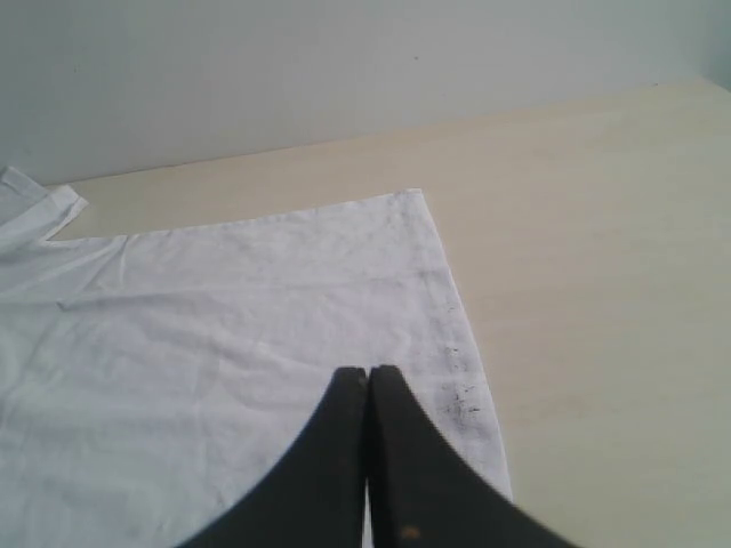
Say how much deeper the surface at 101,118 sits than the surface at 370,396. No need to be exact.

0.53 meters

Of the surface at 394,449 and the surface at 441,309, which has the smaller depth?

the surface at 394,449

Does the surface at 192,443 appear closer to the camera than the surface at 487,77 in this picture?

yes

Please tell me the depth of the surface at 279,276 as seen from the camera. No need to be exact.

0.46 meters

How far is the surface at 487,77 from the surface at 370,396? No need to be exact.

0.59 meters

